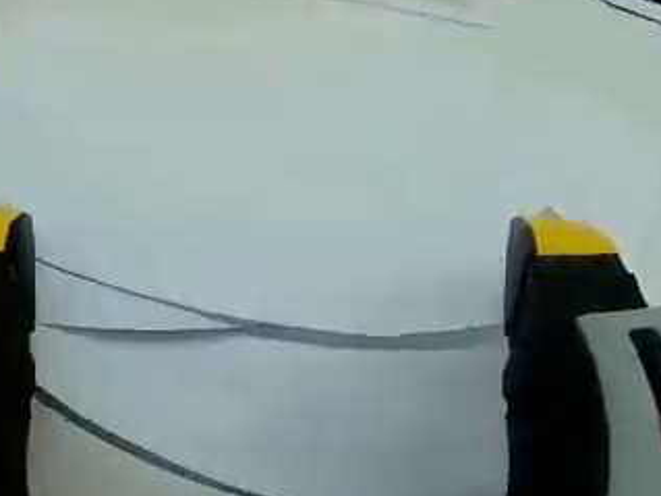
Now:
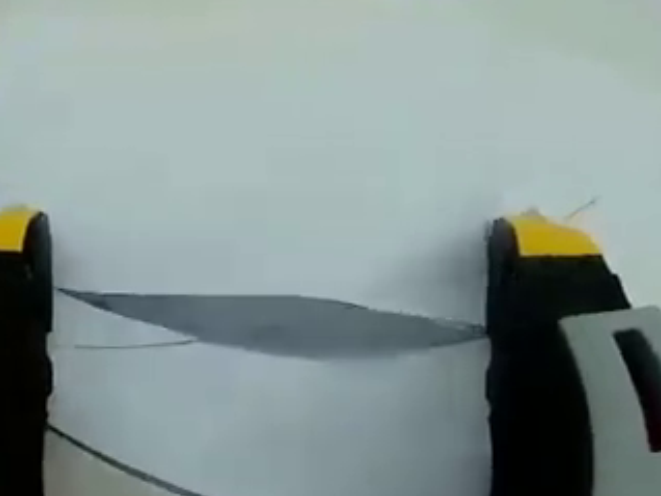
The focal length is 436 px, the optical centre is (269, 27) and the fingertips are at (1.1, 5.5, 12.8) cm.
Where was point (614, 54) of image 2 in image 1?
[610, 98]
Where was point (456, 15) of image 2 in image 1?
[461, 47]
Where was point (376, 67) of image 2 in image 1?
[380, 93]
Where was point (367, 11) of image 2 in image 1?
[376, 36]
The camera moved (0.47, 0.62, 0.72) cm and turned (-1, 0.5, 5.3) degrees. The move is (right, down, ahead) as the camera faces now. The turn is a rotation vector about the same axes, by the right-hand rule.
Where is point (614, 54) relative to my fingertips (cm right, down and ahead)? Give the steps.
Match in image 1: (610, 98)
Lens distortion: too large to triangulate
Estimated depth ≈ 23.6 cm
Right of the camera ≈ 24.3 cm
Down from the camera ≈ 1.9 cm
From the fingertips = (right, down, depth) − fingertips = (24.3, 1.9, 23.6) − (1.1, 5.5, 12.8) = (23.2, -3.6, 10.8) cm
Would closing now pinch that exact spot? no
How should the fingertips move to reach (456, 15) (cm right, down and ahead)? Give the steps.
Match in image 1: (461, 47)
Lens distortion: too large to triangulate
Estimated depth ≈ 31.1 cm
Right of the camera ≈ 14.3 cm
Down from the camera ≈ -0.9 cm
From the fingertips = (right, down, depth) − fingertips = (14.3, -0.9, 31.1) − (1.1, 5.5, 12.8) = (13.2, -6.4, 18.3) cm
Would closing now pinch that exact spot? no
